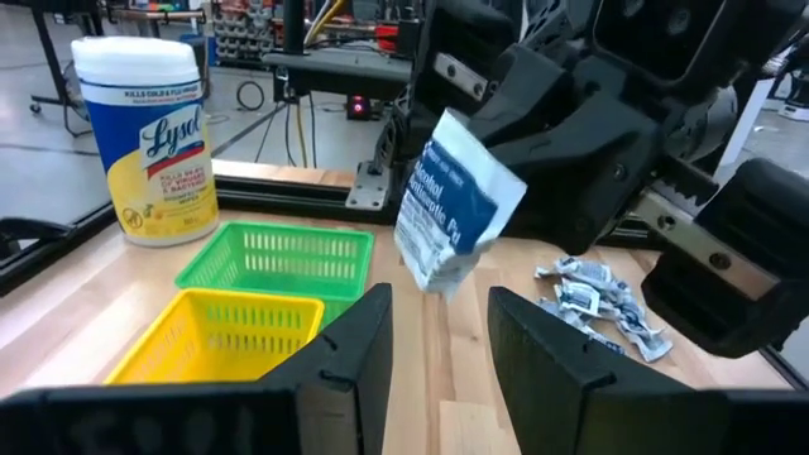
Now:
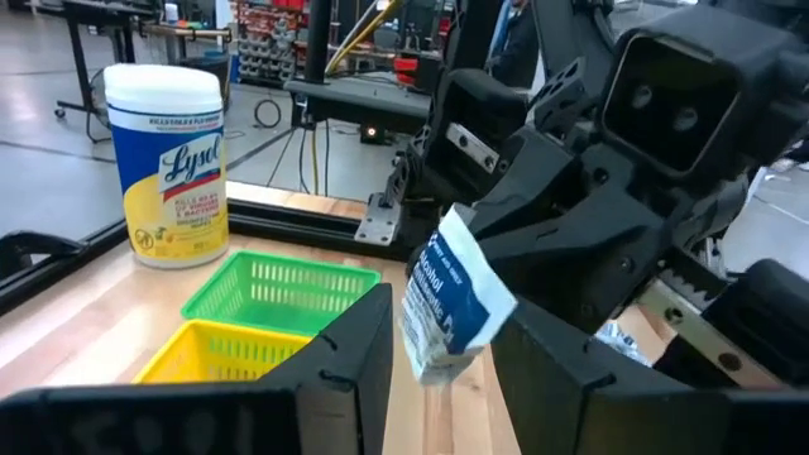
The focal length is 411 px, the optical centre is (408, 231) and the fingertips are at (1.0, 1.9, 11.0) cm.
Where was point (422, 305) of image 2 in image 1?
[422, 215]
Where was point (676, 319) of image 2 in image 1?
[669, 226]
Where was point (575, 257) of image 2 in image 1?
[570, 166]
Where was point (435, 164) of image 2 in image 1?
[423, 98]
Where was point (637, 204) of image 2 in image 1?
[630, 109]
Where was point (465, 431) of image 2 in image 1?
[466, 376]
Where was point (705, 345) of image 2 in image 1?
[696, 248]
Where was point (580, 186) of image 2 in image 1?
[571, 101]
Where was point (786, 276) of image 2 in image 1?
[778, 172]
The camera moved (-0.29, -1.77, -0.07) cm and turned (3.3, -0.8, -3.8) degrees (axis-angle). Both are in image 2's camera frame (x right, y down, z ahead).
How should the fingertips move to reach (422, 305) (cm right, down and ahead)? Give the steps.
Same point in image 1: (422, 215)
Lens distortion: small
With the camera's turn undone = (422, 215) rotated by (-3.3, 0.8, 3.8) degrees = (428, 240)
Parallax in y = 240 − 305 = -65 px
Pixels from centre = 240 − 231 = 9 px
Depth = (focal length × move down − pixels from centre × move ahead) / parallax = (411 × (-1.77) − 9 × (-0.07)) / (-65) = (-727.47 − (-0.63)) / (-65) = -726.84 / (-65) = 11.2 cm
Right of the camera = (x − centre x) × depth / focal length = (422 − 408) × 11.2 / 411 = 0.4 cm
Down from the camera = (y − centre y) × depth / focal length = (305 − 231) × 11.2 / 411 = 2.0 cm
From the fingertips = (right, down, depth) − fingertips = (0.4, 2.0, 11.2) − (1.0, 1.9, 11.0) = (-0.6, 0.1, 0.2) cm
Would closing now pinch that exact spot? yes
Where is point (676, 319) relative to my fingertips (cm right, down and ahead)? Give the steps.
Same point in image 1: (669, 226)
Lens distortion: small
With the camera's turn undone = (669, 226) rotated by (-3.3, 0.8, 3.8) degrees = (677, 267)
Parallax in y = 267 − 319 = -52 px
Pixels from centre = 267 − 231 = 36 px
Depth = (focal length × move down − pixels from centre × move ahead) / parallax = (411 × (-1.77) − 36 × (-0.07)) / (-52) = (-727.47 − (-2.52)) / (-52) = -724.95 / (-52) = 13.9 cm
Right of the camera = (x − centre x) × depth / focal length = (676 − 408) × 13.9 / 411 = 9.1 cm
Down from the camera = (y − centre y) × depth / focal length = (319 − 231) × 13.9 / 411 = 3.0 cm
From the fingertips = (right, down, depth) − fingertips = (9.1, 3.0, 13.9) − (1.0, 1.9, 11.0) = (8.1, 1.1, 2.9) cm
Would closing now pinch that exact spot? no
